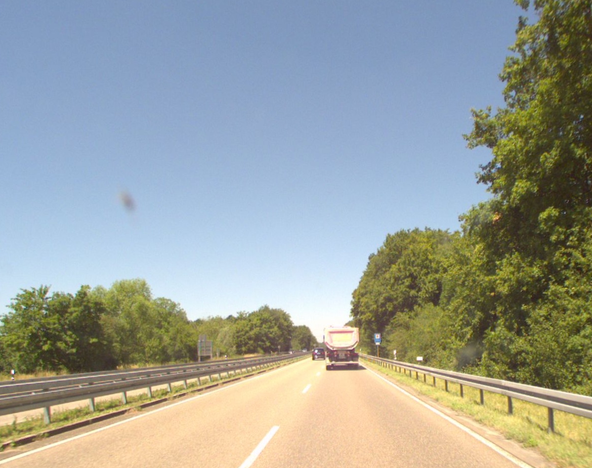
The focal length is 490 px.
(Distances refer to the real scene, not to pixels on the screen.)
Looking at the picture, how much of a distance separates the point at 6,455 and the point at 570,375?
501 inches

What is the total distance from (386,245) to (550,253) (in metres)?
42.3

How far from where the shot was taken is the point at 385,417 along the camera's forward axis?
1018 centimetres

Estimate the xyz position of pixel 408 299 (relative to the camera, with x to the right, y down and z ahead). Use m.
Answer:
(11.00, 6.32, 47.14)

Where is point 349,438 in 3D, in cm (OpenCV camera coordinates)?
(91, 339, 777)

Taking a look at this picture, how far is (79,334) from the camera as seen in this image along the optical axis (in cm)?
4392

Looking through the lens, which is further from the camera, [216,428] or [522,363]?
[522,363]

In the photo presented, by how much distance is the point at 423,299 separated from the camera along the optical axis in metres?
45.5

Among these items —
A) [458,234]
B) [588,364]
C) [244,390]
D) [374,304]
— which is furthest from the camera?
[374,304]

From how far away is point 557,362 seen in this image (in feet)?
40.8

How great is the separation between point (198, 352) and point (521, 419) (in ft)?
232

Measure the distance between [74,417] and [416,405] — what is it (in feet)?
27.8

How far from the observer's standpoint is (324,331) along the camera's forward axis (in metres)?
41.8

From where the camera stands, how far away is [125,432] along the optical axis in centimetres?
914

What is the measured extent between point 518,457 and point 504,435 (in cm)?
167

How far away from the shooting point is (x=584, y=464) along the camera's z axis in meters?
5.20

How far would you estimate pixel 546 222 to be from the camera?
14234mm

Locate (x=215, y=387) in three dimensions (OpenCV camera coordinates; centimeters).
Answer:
(-341, 641, 2019)

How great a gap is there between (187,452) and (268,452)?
1.30m

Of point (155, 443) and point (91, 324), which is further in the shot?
point (91, 324)

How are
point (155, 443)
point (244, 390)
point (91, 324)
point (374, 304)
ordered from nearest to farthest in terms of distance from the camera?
point (155, 443), point (244, 390), point (91, 324), point (374, 304)

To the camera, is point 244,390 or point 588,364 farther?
point 244,390

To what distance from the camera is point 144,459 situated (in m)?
6.61
